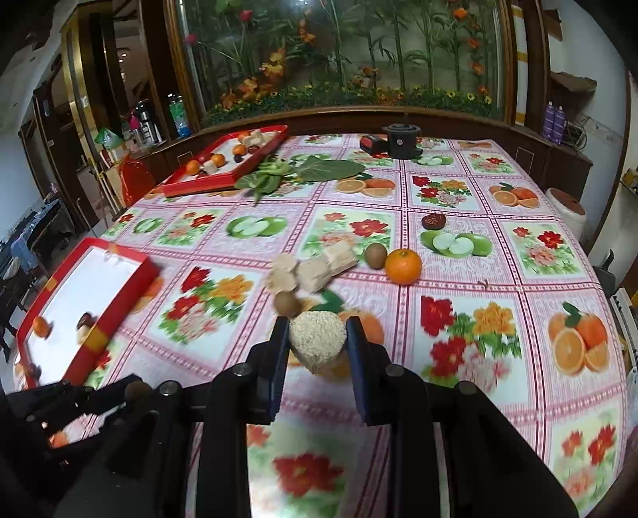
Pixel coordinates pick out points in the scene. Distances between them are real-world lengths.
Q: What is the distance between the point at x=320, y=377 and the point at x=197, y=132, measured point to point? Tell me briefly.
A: That's roughly 158.0 centimeters.
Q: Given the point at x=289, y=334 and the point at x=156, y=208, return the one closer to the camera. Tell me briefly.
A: The point at x=289, y=334 is closest.
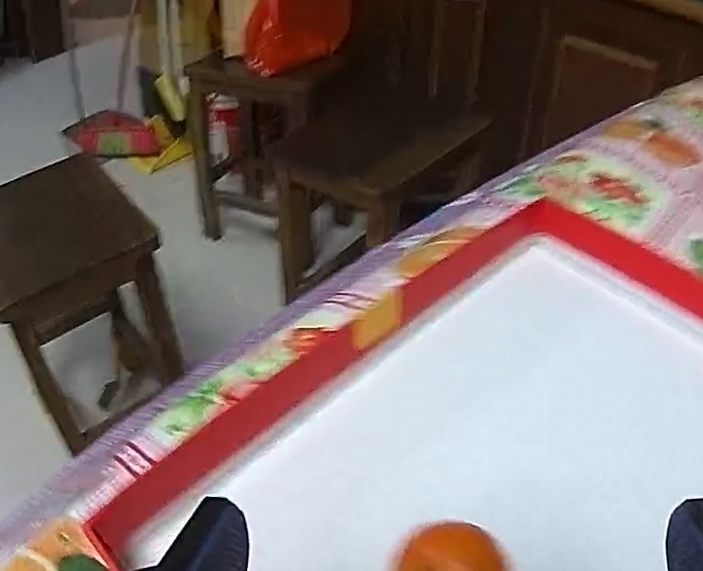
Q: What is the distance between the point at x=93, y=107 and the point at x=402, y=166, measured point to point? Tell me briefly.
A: That's roughly 191.3 centimeters.
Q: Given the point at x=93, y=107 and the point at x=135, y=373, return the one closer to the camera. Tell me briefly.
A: The point at x=135, y=373 is closest.
